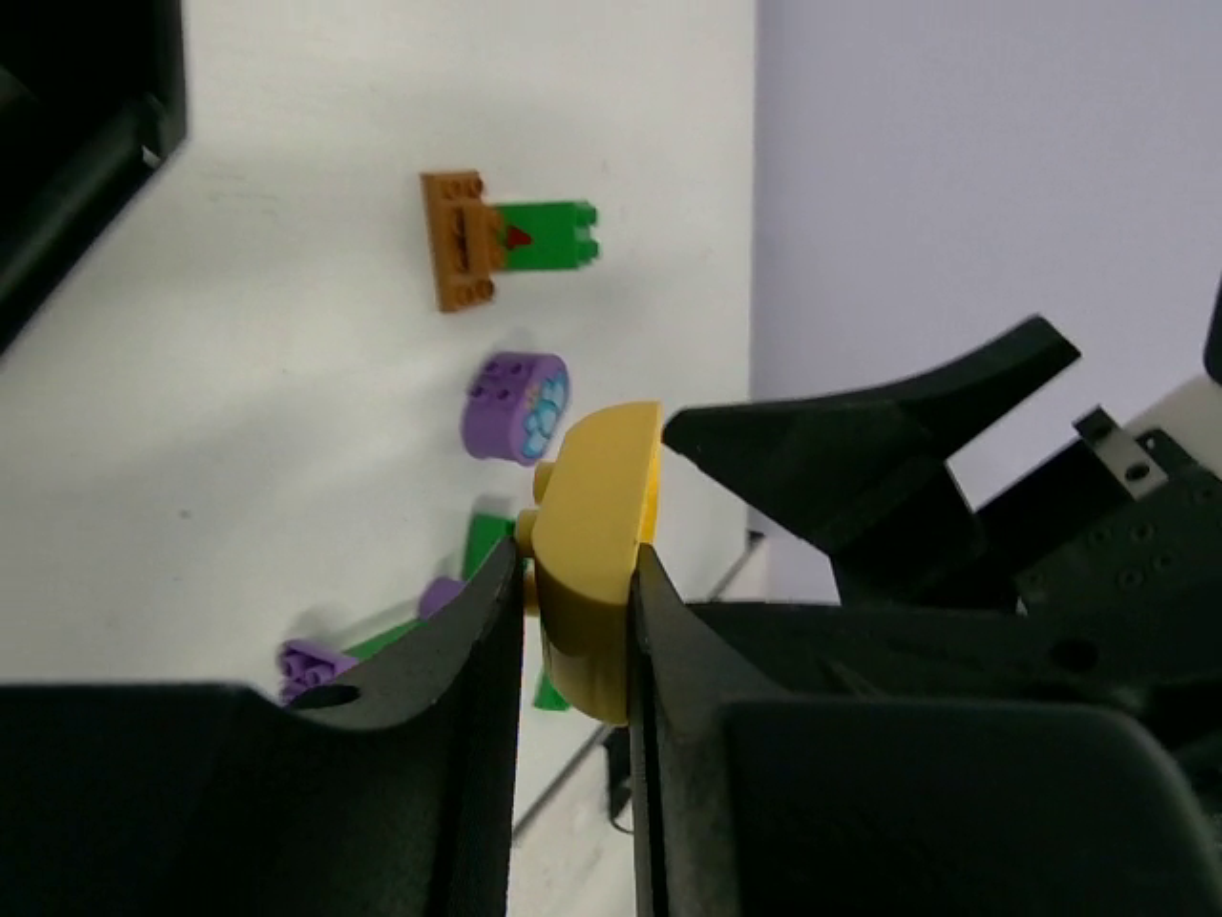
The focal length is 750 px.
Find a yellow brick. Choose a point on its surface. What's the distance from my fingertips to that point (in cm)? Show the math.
Where the fingertips would meet: at (578, 552), depth ≈ 14.9 cm
Yellow brick: at (596, 554), depth ≈ 12.8 cm
Ahead = object depth − fingertip depth = 12.8 − 14.9 = -2.1 cm
Right of the fingertips ≈ 0.4 cm
Down from the fingertips ≈ -0.2 cm
Distance = √(ahead² + right² + down²) = √((-2.1)² + 0.4² + (-0.2)²) = 2.1 cm
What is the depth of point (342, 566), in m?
0.33
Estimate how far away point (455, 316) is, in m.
0.37
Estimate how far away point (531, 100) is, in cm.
39.9
